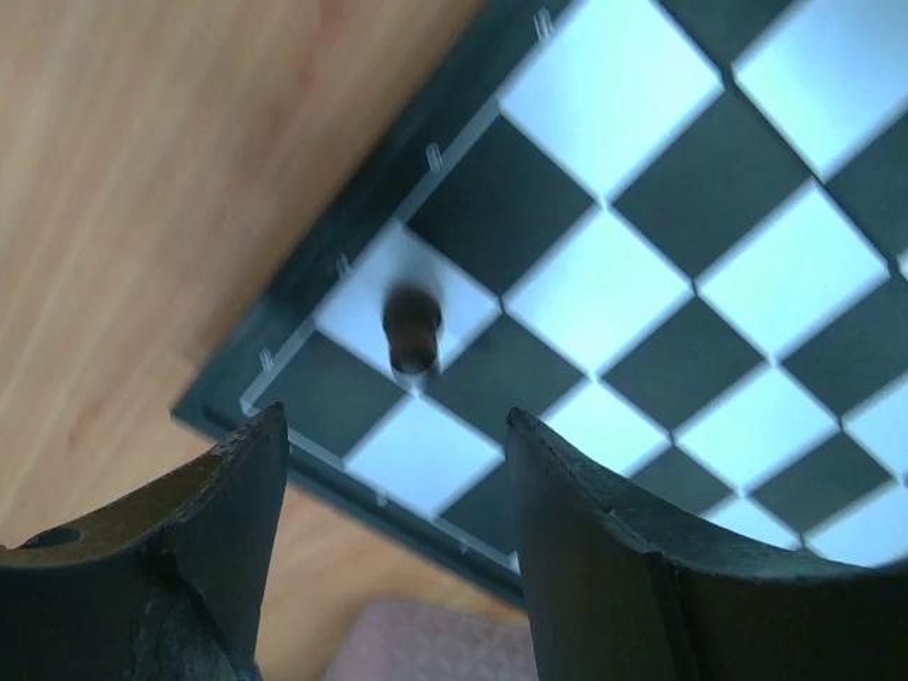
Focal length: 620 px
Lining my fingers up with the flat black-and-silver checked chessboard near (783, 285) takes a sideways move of 10.0 cm to the right.
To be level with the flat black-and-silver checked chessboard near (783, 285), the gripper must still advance 3.2 cm.
